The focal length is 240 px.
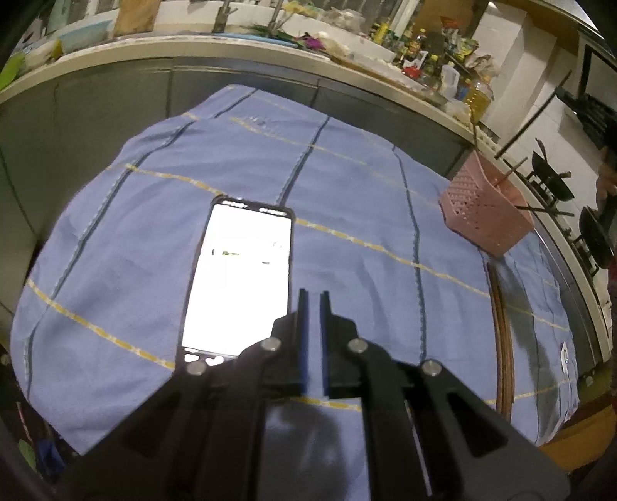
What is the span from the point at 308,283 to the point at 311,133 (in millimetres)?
258

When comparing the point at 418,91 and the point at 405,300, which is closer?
the point at 405,300

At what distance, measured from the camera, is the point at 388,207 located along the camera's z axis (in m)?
0.29

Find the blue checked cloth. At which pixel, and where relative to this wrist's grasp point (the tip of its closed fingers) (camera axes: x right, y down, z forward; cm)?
[347,200], offset (4.0, -8.3, 13.7)

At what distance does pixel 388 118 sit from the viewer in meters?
0.65

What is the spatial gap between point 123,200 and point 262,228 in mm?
136

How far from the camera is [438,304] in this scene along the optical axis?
0.23m

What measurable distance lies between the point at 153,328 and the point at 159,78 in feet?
1.85

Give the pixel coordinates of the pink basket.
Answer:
(482, 214)

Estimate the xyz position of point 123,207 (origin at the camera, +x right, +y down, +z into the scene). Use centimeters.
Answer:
(-16.8, -3.2, 16.0)

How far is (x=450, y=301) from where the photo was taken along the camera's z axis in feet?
0.77

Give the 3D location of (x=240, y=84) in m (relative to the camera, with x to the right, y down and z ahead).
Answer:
(-0.174, -0.385, 0.461)

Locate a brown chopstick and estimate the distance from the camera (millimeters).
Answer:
(501, 328), 243 millimeters

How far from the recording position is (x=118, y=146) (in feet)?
1.45

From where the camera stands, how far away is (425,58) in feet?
2.79

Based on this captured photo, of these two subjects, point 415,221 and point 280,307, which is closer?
point 280,307

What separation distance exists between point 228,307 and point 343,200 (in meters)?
0.17

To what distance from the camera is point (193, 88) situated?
0.42 metres

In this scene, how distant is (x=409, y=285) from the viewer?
22.6 cm

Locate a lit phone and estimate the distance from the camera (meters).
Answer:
[239, 278], 0.166 meters

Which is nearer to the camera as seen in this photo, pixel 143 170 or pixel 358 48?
pixel 143 170

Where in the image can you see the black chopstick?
(533, 118)
